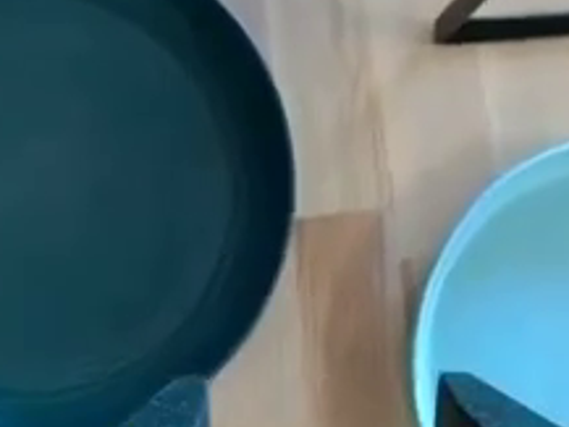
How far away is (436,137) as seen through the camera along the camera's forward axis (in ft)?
1.207

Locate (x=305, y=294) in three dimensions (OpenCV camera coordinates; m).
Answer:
(0.008, 0.034, 0.351)

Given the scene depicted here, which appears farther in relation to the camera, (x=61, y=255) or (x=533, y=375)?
(x=533, y=375)

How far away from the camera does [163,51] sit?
13.26 inches

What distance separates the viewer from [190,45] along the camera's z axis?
335 millimetres

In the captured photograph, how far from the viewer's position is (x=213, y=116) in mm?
338

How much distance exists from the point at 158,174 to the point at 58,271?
0.054 meters

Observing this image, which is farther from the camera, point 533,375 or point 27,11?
point 533,375

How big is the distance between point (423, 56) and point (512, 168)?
0.203 ft

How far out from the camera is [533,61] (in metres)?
0.379

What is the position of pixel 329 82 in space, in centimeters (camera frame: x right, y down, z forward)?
(1.8, -5.4, 36.2)

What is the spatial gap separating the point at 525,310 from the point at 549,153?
67 millimetres

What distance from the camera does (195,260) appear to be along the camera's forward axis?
333mm

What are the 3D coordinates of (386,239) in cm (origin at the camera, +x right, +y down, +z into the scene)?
(4.2, 1.1, 35.9)

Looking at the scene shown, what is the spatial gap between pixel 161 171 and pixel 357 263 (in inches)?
3.53

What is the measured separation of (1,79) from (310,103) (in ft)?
0.408

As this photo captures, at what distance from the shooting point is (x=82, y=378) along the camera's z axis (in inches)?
12.53

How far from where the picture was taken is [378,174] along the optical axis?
1.187 ft

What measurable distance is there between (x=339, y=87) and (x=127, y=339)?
13.6 centimetres

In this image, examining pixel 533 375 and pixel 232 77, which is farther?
pixel 533 375

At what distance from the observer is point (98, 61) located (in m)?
0.334
